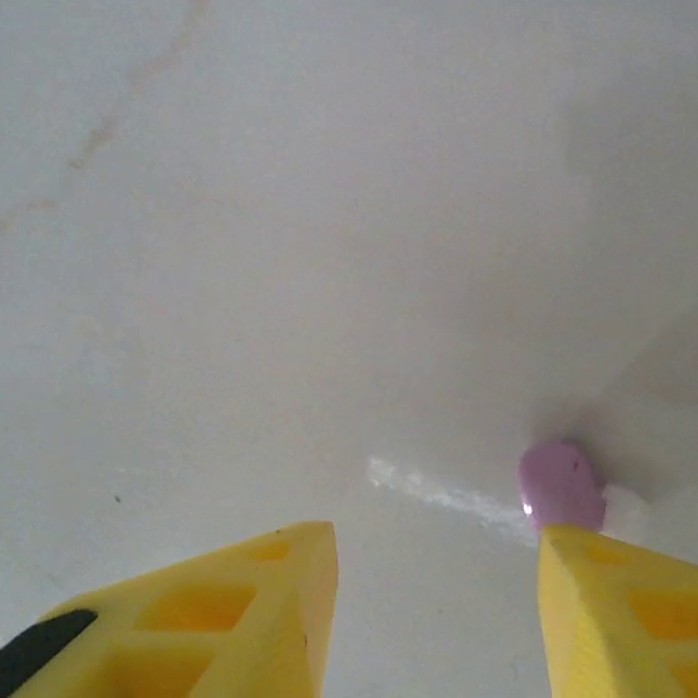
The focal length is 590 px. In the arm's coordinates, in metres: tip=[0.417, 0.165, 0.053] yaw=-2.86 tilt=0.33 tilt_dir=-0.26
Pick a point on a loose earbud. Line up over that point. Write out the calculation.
Loose earbud: pixel (561, 485)
Spot straight below the gripper: (481, 455)
Gap right in the picture ≈ 0.017 m
Gap up in the picture ≈ -0.001 m
Picture right, in the arm's axes = (cos(yaw), sin(yaw)) = (cos(-2.86), sin(-2.86)) = (-0.961, -0.278)
Picture up, in the arm's axes = (-sin(yaw), cos(yaw)) = (0.278, -0.961)
Move = gap right × picture right + gap up × picture up = 0.017 × (-0.961, -0.278) + (-0.001) × (0.278, -0.961) = (-0.017, -0.004) m
Goal = tip + move = (0.417, 0.165) + (-0.017, -0.004) = (0.400, 0.161) m
Length of the move = √((-0.017)² + (-0.004)²) = 0.017 m
Lined up to begin with (within 0.02 m)? 0.017 < 0.02, so yes
